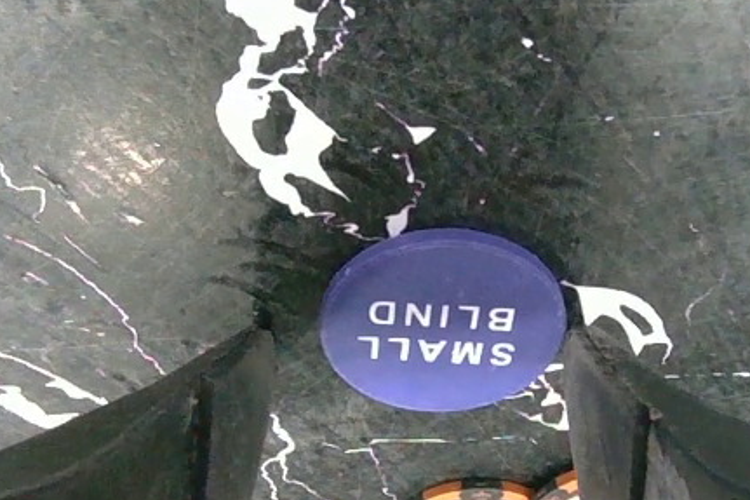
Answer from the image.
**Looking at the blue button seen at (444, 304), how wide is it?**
4.7 cm

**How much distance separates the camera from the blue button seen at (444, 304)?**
14.1 cm

